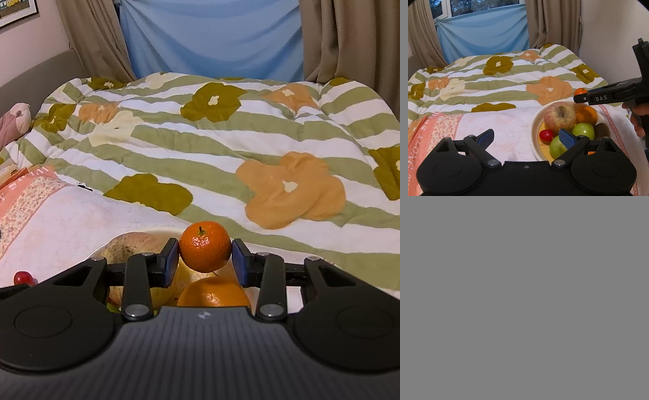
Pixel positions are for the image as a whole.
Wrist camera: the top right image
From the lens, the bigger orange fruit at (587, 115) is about 23.4 centimetres away.
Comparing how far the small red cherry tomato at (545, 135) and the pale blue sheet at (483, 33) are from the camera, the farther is the pale blue sheet.
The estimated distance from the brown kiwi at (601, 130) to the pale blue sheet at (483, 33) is 144.3 centimetres.
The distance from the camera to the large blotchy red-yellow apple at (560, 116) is 22.0 centimetres.
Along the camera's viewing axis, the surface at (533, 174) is 5.3 centimetres out.
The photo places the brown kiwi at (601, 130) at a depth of 20.6 centimetres.
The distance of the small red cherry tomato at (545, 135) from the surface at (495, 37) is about 134.7 centimetres.
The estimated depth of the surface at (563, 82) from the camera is 67.4 centimetres.
